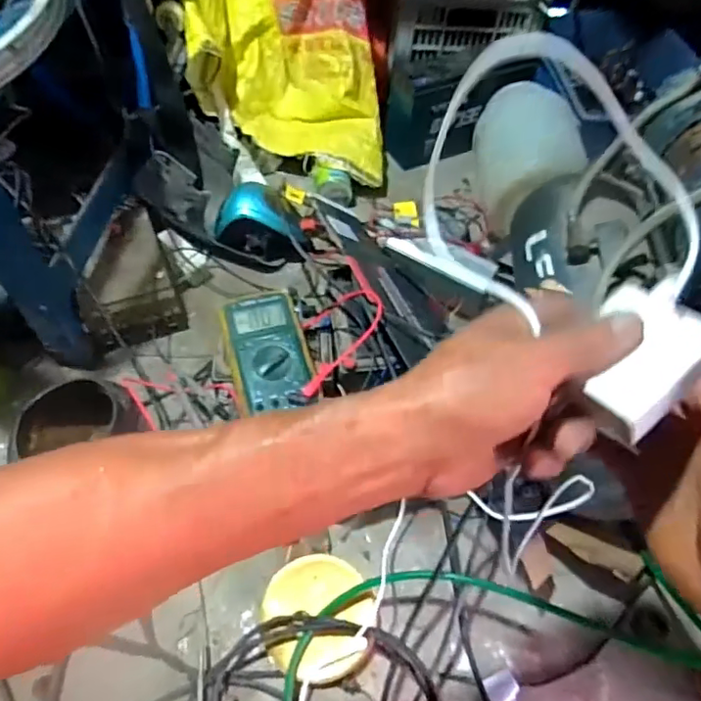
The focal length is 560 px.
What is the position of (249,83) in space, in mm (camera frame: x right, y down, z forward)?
(-185, -488, 1029)

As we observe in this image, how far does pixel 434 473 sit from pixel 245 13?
1.016 meters

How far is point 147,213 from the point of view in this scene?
89.4 centimetres

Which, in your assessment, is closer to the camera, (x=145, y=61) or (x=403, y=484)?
(x=403, y=484)

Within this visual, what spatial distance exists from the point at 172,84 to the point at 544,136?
58.0cm

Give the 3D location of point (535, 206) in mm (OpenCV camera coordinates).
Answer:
(267, -209, 813)

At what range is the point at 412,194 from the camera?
1.101m

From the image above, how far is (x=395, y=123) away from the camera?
1.073 meters

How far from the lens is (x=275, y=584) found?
641mm

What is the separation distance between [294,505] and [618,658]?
559 mm

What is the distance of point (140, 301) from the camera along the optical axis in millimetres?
788

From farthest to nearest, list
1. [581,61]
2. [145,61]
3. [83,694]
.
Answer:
1. [145,61]
2. [83,694]
3. [581,61]

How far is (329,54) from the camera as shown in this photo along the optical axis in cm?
101.6

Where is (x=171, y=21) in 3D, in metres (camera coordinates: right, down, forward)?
(-0.281, -0.518, 0.883)

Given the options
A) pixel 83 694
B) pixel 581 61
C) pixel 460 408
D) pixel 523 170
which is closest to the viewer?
pixel 460 408

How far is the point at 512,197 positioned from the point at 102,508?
0.830 meters

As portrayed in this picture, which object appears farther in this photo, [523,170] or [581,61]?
[523,170]

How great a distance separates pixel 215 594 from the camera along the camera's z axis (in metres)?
0.640

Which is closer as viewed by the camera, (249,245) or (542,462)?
(542,462)

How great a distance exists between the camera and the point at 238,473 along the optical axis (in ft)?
0.802

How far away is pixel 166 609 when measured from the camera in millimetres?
618

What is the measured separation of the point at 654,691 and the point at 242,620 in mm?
456

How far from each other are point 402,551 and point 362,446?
1.606 ft
